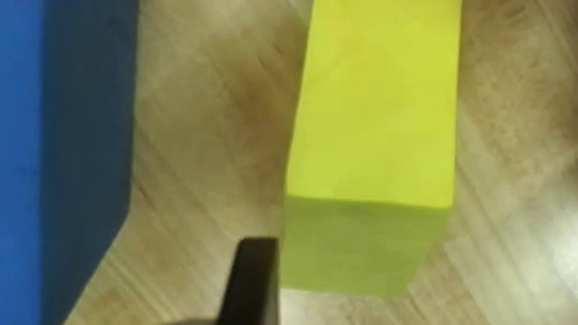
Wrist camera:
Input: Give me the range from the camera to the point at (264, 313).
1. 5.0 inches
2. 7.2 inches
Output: 1
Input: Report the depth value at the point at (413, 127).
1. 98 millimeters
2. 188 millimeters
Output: 2
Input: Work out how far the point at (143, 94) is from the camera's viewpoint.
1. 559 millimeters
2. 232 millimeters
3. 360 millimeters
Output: 2
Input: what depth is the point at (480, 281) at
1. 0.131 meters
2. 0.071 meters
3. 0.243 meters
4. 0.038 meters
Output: 3
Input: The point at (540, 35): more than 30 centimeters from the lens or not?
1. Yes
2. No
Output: 2
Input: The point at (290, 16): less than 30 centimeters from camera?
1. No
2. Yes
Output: 2
